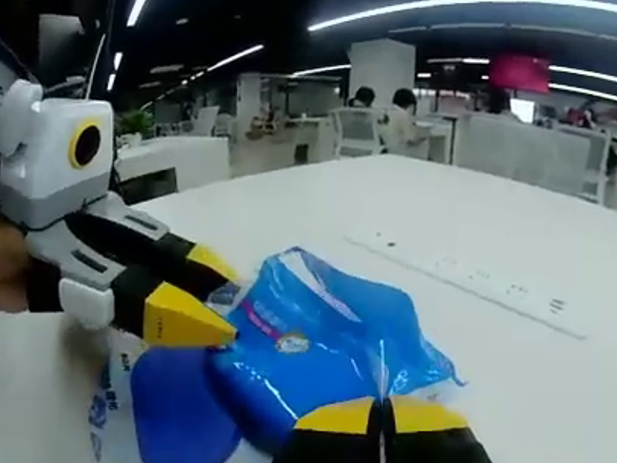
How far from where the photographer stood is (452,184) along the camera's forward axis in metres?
0.649

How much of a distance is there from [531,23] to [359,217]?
179.88 inches

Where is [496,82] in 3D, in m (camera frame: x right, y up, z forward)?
(1.632, 1.424, 2.374)

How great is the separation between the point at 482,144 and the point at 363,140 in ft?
5.419

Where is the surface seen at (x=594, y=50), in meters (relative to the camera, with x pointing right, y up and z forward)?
(3.696, 2.690, 2.585)

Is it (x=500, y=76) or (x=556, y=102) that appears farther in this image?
(x=556, y=102)

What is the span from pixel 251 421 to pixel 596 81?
214.60 inches

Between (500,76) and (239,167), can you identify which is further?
(239,167)

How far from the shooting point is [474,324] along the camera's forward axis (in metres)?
0.224

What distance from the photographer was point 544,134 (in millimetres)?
795

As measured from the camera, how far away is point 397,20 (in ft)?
12.552

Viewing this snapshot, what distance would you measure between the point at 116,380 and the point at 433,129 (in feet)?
11.542

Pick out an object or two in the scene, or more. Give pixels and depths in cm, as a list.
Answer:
- power strip (468, 283): 28.2 cm

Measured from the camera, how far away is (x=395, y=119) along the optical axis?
2564 mm

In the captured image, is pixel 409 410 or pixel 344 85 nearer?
pixel 409 410

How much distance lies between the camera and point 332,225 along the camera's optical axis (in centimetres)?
43.8

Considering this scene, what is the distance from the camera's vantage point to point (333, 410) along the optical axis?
0.291 ft

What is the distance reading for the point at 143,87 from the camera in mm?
4847
